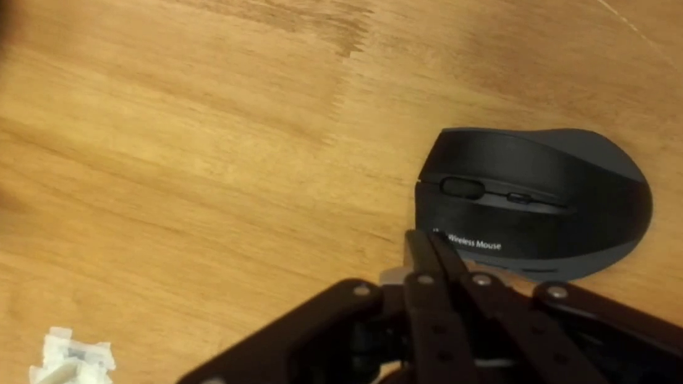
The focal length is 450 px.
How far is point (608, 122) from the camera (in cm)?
21.4
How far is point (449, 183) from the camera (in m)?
0.192
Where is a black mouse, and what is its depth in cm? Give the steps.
Pixel: (536, 199)
Endpoints: (416, 204), (651, 205)
Apparent size = √((651 − 416)² + (205 − 204)²) = 235 px
Physical size ≈ 10.0 cm
Depth = focal length × physical size ÷ apparent size = 450 × 10.0 ÷ 235 = 19.1 cm
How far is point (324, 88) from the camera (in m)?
0.227
